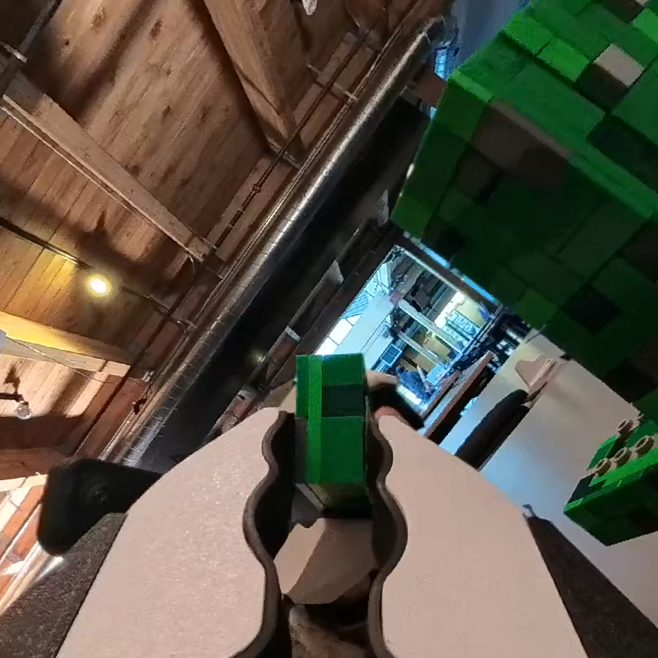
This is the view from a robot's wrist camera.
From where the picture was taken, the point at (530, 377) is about 910 mm away.
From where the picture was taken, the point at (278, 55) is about 5137 mm away.
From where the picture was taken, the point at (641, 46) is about 119 mm away.
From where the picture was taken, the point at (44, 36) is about 3261 mm away.
